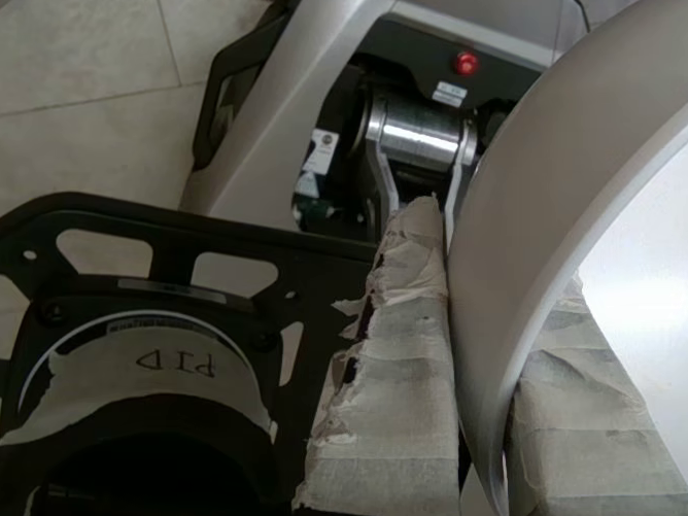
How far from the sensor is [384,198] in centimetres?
91.7

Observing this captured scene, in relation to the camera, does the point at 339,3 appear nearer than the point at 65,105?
Yes

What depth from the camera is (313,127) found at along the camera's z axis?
0.848 metres

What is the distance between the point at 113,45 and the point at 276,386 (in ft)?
2.719

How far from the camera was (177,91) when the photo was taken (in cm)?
103.6

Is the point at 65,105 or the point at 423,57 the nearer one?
the point at 423,57

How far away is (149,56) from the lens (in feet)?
3.293

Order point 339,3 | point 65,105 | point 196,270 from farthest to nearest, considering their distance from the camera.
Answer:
point 65,105 > point 339,3 > point 196,270

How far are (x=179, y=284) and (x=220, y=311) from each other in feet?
0.066

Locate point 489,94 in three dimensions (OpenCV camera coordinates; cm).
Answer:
(19.2, -21.5, 86.4)

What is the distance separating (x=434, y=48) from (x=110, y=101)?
500mm

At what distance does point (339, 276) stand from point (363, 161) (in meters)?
0.647

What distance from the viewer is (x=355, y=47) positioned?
80.7 cm

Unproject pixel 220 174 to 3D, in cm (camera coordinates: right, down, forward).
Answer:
(-15.4, -10.5, 86.4)

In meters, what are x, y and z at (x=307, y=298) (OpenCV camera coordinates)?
(-0.015, 0.018, 0.292)

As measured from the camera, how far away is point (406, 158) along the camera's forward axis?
3.057ft

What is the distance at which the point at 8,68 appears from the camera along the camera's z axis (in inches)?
38.65

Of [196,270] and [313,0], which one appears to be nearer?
[196,270]

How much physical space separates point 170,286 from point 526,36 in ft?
2.283

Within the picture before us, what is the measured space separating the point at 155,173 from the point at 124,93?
0.439 ft

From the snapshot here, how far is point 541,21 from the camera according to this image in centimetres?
82.0

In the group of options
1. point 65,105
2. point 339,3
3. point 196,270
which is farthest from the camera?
point 65,105

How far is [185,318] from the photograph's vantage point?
0.260m
